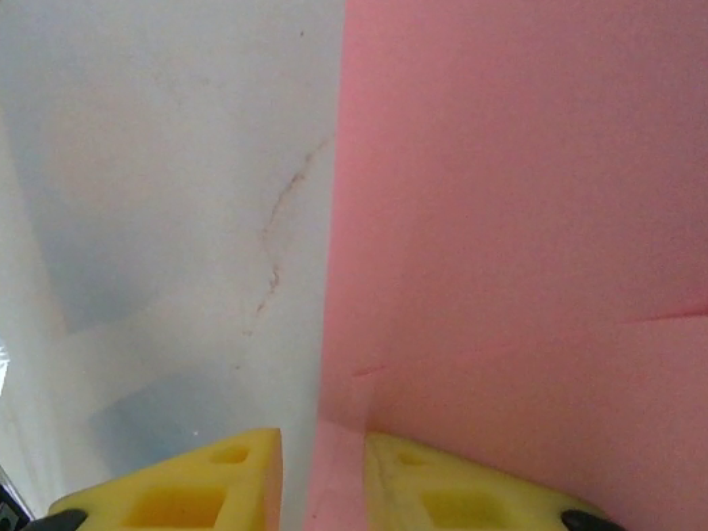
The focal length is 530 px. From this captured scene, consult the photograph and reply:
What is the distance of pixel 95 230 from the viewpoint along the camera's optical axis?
0.152 metres

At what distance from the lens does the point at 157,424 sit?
0.169 meters

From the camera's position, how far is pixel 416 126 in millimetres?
67

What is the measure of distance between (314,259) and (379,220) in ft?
0.056

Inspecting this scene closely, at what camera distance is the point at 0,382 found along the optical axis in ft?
1.243

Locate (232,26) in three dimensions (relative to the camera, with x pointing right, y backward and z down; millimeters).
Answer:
(-20, -84, -38)

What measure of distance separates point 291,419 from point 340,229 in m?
0.048

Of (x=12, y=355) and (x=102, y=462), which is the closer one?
(x=102, y=462)

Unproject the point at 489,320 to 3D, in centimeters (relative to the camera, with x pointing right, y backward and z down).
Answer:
(1.7, -6.9, 0.7)

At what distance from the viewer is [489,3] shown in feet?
0.184

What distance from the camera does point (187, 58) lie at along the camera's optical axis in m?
0.095

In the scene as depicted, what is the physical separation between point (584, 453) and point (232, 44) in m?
0.078

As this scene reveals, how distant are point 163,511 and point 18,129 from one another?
15.5 centimetres

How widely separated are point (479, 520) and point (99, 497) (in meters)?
0.050

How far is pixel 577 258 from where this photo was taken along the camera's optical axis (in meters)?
0.059

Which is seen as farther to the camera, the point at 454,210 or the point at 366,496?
the point at 366,496

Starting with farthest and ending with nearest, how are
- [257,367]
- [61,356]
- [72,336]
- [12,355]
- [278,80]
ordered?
1. [12,355]
2. [61,356]
3. [72,336]
4. [257,367]
5. [278,80]

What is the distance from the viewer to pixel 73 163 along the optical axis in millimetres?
147

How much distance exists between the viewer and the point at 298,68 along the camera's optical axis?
77 mm

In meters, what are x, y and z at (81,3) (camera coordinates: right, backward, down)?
(-0.061, -0.114, -0.059)

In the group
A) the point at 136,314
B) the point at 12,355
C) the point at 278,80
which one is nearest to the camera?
the point at 278,80

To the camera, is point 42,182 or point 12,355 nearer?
point 42,182

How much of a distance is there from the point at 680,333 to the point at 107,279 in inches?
5.88
